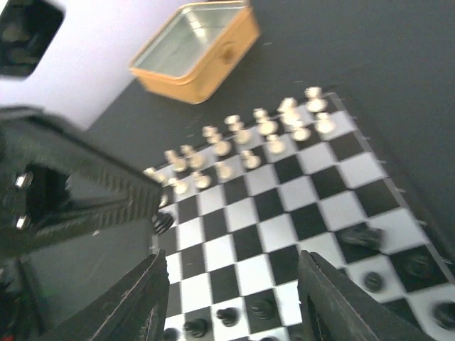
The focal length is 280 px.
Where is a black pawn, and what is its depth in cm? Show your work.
Location: (228, 315)
Endpoints: (217, 317), (237, 317)
Apparent size = 237 − 217 = 20 px
Actual size ≈ 1.9 cm
Depth = focal length × actual size ÷ apparent size = 280 × 1.9 ÷ 20 = 26.6 cm
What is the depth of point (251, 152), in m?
0.33
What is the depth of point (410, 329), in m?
0.05
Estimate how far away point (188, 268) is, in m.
0.29
